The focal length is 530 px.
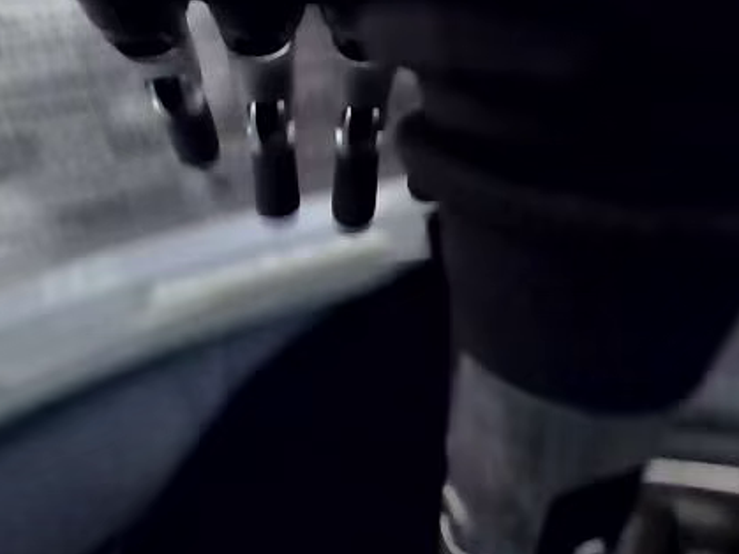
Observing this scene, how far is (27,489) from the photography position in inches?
3.87

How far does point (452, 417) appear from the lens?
0.11 meters

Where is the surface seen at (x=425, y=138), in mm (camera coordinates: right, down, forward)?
(8, -19, 72)

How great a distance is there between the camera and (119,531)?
0.14 metres

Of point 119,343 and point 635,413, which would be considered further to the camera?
point 119,343

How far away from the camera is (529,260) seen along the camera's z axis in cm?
7.0

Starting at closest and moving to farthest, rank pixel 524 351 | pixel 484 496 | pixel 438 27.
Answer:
pixel 438 27
pixel 524 351
pixel 484 496

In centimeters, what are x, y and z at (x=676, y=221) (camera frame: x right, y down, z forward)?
(3.3, -0.6, 6.1)

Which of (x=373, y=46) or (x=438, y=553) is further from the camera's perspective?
(x=438, y=553)

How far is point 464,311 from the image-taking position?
0.274 feet

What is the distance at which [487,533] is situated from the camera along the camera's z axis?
0.12m

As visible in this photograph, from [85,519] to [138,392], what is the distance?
1.32 inches

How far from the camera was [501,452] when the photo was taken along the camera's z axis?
9.9cm

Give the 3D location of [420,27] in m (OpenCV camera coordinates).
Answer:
(0.006, -0.029, 0.061)

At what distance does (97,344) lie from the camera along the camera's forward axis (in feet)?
0.46

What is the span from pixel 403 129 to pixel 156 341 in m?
0.11

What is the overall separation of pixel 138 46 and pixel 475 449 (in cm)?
10.2

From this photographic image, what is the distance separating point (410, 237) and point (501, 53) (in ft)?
0.35

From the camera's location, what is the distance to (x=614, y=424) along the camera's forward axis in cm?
8.4

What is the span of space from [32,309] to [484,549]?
0.404 ft

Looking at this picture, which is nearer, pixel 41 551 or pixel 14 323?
pixel 41 551

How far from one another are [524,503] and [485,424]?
0.060ft

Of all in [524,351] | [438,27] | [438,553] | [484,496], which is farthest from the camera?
[438,553]
